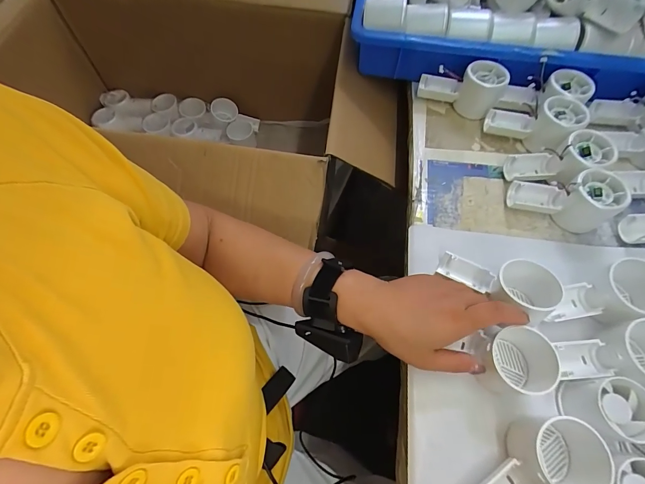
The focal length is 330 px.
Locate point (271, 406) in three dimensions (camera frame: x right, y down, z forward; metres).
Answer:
(-0.058, 0.187, 0.381)

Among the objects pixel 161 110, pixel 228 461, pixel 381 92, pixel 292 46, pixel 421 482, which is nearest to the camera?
pixel 228 461

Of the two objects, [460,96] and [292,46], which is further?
[292,46]

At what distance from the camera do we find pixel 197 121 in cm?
78.3

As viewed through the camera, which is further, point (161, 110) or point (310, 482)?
point (161, 110)

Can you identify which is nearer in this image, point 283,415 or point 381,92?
point 283,415

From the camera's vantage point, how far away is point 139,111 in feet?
2.499

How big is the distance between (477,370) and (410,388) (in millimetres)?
65

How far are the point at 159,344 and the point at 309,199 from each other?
11.42 inches

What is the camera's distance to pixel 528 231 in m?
0.421

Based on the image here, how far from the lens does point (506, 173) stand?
454 mm

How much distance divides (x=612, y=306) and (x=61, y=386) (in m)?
0.461

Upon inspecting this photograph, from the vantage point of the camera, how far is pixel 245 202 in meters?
0.460

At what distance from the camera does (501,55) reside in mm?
464

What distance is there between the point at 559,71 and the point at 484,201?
0.724 feet

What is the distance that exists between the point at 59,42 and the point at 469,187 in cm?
80.4

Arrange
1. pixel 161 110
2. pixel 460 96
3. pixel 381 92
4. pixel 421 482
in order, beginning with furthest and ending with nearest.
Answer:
pixel 161 110 → pixel 381 92 → pixel 460 96 → pixel 421 482

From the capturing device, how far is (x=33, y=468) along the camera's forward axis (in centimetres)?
13.7

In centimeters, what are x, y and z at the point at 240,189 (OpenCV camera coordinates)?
(-11.2, -7.2, 45.7)

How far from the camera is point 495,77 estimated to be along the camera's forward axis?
46.9 cm

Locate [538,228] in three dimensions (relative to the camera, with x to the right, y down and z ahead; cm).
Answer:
(27.5, -1.8, 42.6)

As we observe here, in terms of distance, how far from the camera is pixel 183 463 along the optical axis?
0.605ft

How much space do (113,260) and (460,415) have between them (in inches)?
12.62
